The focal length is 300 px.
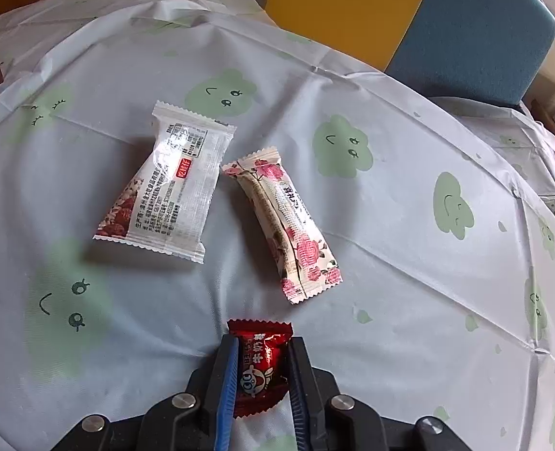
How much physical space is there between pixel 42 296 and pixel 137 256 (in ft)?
0.163

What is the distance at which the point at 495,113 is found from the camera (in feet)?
1.851

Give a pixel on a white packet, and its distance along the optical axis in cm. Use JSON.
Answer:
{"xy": [167, 184], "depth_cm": 13.1}

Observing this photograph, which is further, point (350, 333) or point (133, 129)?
point (133, 129)

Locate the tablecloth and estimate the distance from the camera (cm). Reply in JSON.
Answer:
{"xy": [413, 242], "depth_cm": 17.1}

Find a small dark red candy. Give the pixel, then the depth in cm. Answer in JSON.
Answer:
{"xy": [263, 369], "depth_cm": 10.3}

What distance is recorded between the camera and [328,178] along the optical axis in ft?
0.581

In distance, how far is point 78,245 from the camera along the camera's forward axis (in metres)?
0.116

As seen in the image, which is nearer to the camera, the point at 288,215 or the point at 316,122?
the point at 288,215

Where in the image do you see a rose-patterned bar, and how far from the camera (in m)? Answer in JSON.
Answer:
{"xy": [290, 223], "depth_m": 0.137}

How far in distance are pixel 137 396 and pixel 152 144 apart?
132mm

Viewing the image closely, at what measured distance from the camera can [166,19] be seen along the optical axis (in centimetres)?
24.9

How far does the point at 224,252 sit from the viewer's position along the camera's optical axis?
13.5cm

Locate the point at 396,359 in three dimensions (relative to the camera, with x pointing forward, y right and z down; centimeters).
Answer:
(12.9, 6.1, 6.4)

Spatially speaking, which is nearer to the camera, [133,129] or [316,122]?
[133,129]

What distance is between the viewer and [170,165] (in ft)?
0.449

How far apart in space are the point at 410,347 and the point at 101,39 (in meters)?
0.357

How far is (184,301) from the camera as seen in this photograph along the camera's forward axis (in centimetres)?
11.8

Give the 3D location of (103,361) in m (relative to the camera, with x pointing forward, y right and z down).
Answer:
(0.094, -0.070, 0.052)

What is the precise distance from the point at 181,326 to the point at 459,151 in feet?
0.932

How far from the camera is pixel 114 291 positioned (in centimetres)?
11.1
